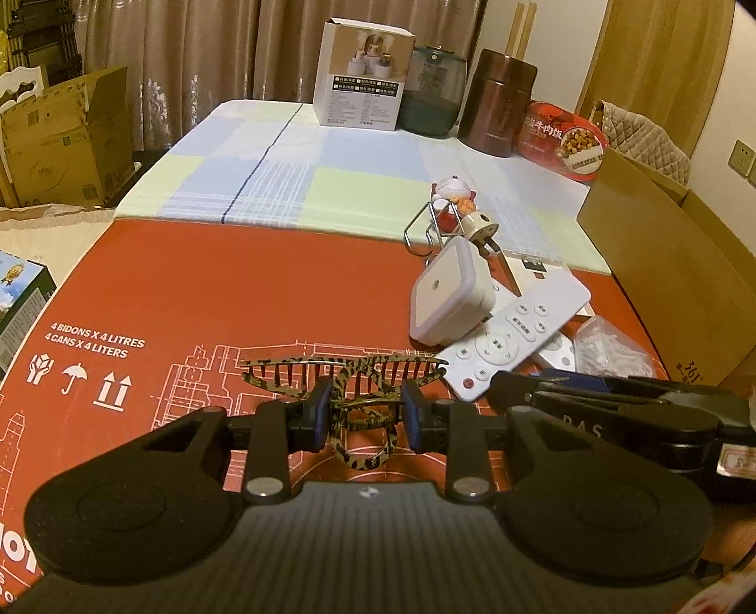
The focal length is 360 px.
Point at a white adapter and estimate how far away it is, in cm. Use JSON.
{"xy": [452, 295], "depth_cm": 21.4}
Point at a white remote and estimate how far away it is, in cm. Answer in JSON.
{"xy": [505, 339], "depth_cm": 22.8}
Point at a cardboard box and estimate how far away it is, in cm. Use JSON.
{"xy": [350, 97], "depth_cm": 50.4}
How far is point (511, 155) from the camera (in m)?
0.612
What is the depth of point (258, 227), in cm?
31.2
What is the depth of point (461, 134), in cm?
59.3
